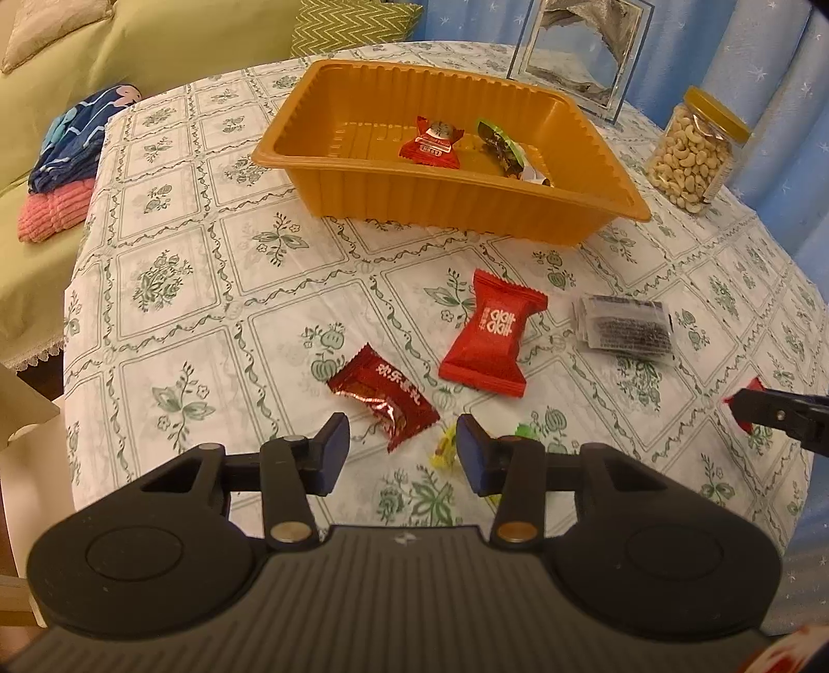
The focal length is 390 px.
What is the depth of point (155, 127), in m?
0.340
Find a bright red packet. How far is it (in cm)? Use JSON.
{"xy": [492, 334], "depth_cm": 20.2}
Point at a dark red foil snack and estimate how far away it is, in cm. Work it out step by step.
Pixel: (383, 396)
Opposite edges: (348, 362), (417, 434)
Size in pixels = √((417 - 348)² + (434 - 362)²) = 100 px
Real size ≈ 5.0 cm
Depth = focal length · real size / size in pixels = 390 · 5.0 / 100 = 19.5 cm
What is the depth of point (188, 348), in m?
0.200
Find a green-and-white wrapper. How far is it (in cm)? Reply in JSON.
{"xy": [505, 147], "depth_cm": 31.6}
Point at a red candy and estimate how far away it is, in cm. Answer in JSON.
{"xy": [432, 142], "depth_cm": 29.8}
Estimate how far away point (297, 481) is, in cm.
7.7
